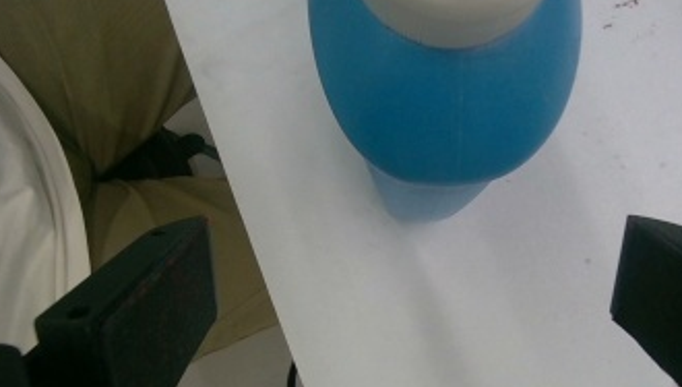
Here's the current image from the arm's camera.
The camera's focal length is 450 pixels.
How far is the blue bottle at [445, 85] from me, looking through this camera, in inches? 2.9 in
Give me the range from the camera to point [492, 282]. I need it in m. 0.233 m
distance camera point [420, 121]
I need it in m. 0.078 m
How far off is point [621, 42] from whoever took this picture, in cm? 23.6 cm
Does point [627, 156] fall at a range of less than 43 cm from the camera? yes
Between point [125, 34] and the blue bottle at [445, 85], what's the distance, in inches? 16.0 in
